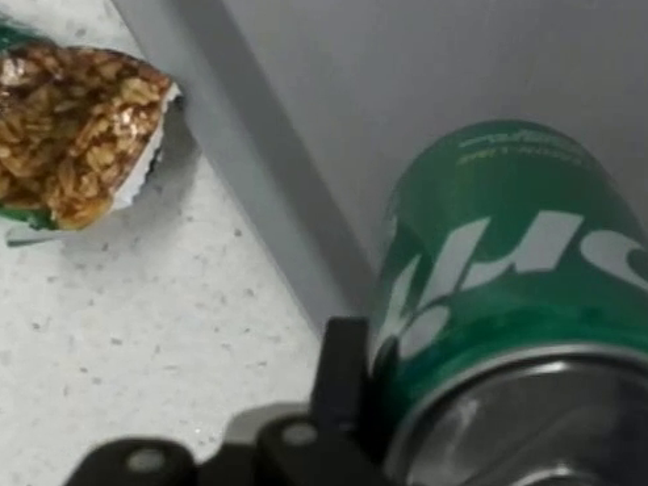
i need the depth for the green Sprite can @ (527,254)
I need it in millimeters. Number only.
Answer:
152
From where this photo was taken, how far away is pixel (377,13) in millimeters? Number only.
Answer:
234
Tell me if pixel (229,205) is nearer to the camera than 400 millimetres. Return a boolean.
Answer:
true
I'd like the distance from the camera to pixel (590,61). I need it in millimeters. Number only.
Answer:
239
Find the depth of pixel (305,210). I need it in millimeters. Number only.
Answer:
239
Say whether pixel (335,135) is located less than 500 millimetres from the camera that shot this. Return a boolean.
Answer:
true
